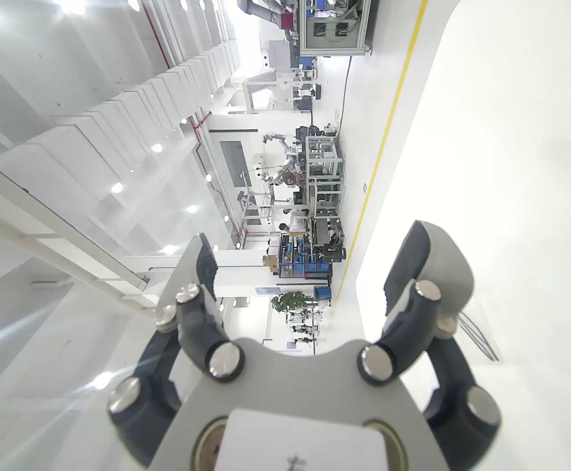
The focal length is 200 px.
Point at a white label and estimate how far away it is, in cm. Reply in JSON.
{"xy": [258, 440], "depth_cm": 4.3}
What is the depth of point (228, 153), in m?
7.130
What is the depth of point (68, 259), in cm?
308.8
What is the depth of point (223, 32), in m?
6.080
